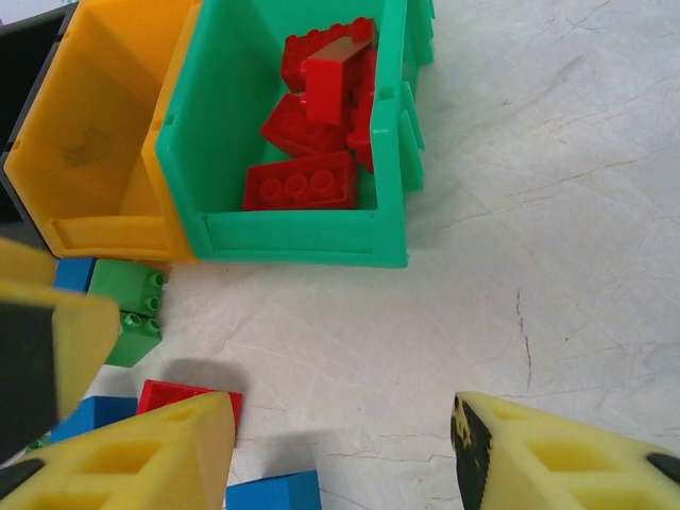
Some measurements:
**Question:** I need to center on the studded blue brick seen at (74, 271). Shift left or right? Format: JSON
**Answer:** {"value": "left"}

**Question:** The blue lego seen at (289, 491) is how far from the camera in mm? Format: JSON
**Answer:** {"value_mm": 175}

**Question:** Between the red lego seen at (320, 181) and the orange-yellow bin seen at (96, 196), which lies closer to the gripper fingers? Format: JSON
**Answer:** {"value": "red lego"}

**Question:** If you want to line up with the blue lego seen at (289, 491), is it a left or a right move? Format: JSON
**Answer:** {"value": "left"}

